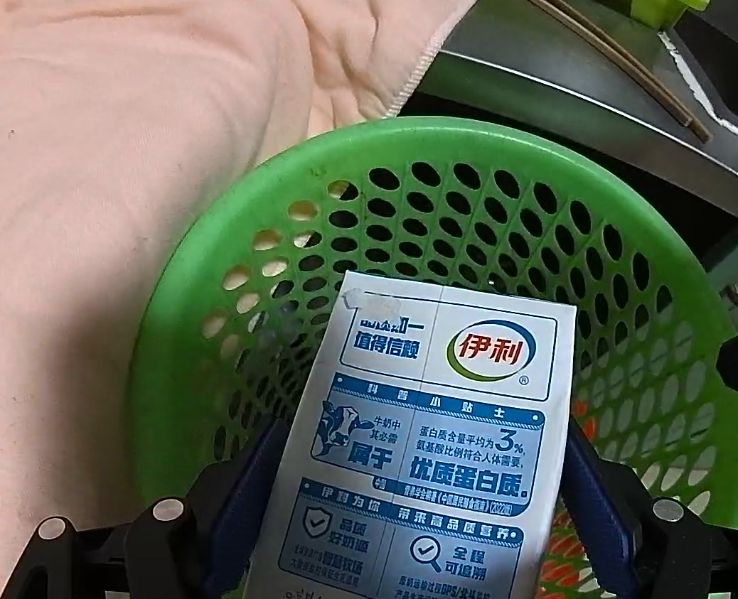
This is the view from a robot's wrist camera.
Is the point at (55,187) more than 24 cm from where the picture was taken?
No

Which of these two is further from the camera: the point at (709,512), the point at (455,148)?
The point at (455,148)

Verify: the point at (618,6) has smaller depth from the camera than the point at (638,452).
No

is the point at (568,108) further away than 9 cm from cam
Yes

Find the distance between the point at (330,203) and the camera.
21.5 cm

